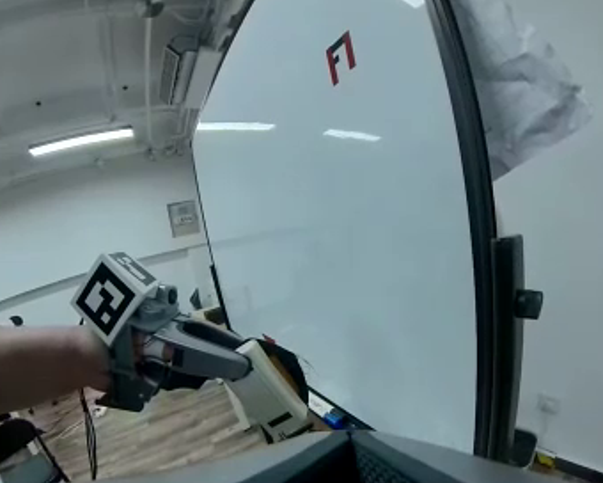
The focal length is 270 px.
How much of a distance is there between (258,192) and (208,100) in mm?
515

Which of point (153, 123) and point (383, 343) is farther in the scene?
point (153, 123)

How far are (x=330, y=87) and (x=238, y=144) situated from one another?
1.287 ft

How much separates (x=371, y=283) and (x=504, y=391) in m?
0.20

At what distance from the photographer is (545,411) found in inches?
27.34

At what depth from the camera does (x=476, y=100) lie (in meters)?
0.20

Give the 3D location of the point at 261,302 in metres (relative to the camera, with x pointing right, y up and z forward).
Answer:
(-0.117, -0.171, 0.755)

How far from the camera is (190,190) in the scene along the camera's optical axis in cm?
455.3

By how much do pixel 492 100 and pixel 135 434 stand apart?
9.245ft

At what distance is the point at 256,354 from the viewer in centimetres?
26.9

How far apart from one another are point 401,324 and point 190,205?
473.3cm

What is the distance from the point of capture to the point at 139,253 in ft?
13.68

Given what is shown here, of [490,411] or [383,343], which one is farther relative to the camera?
[383,343]

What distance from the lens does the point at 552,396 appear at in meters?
0.68

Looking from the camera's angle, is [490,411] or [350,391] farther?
[350,391]

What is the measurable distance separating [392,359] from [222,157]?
0.75 meters

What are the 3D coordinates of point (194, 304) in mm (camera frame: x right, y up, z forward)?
(-1713, -933, 4092)

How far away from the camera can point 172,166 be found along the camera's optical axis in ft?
14.68

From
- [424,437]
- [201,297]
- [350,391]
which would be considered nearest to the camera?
[424,437]

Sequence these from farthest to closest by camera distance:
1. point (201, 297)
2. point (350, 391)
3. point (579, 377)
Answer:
point (201, 297) > point (579, 377) > point (350, 391)

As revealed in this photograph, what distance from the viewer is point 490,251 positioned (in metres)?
0.19

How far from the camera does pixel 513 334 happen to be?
0.17m

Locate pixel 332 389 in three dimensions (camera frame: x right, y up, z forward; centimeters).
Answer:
(5.7, -29.8, 48.3)
